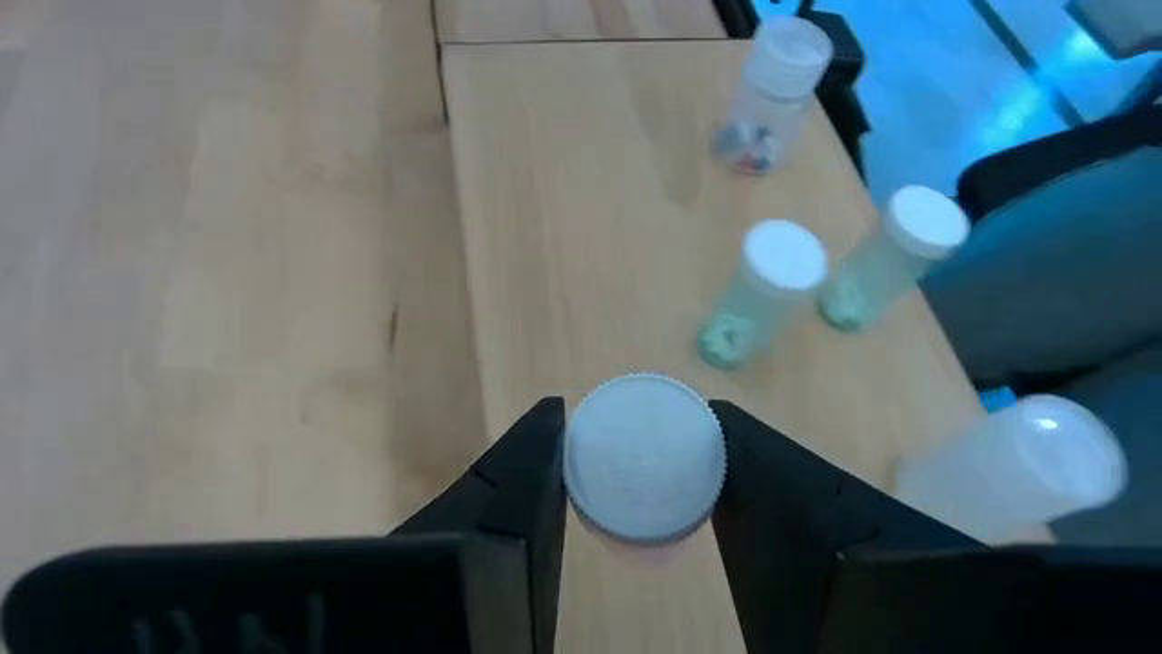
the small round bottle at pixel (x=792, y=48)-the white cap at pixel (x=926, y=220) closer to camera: the white cap
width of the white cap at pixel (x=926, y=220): 27 millimeters
